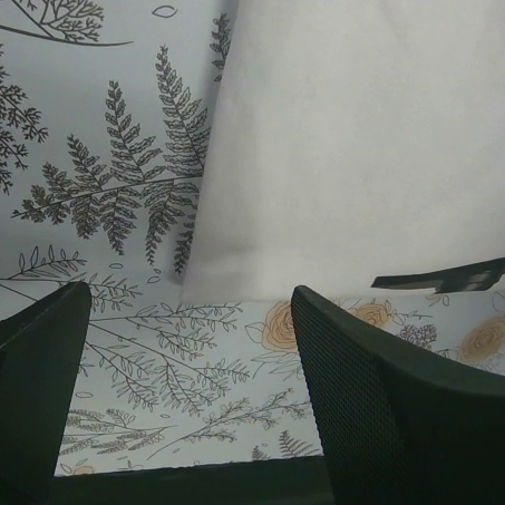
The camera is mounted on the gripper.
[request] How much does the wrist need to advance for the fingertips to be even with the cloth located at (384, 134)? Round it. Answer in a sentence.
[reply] The cloth located at (384, 134) lies ahead of the gripper tips, along the gripper axis, by 2in.
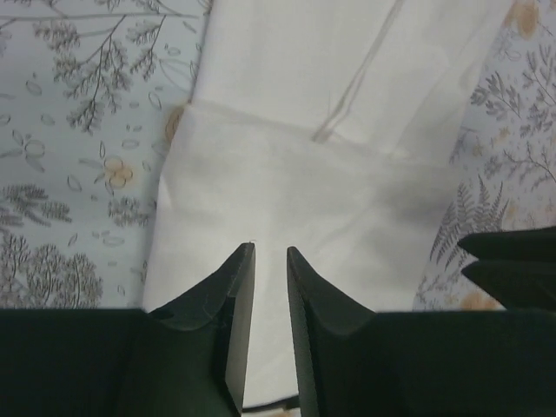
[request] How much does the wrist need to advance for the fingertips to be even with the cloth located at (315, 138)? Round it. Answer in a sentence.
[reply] The cloth located at (315, 138) lies ahead of the gripper tips, along the gripper axis, by 4in.
